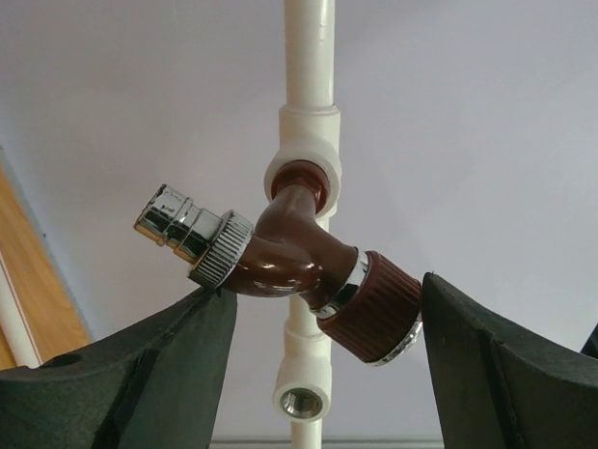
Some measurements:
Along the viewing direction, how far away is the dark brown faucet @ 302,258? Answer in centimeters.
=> 13.4
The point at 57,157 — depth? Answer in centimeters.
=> 56.8
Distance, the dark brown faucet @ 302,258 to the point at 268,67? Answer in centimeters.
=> 40.1
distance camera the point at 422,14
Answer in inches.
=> 17.6
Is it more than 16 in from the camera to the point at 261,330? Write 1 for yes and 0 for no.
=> 1
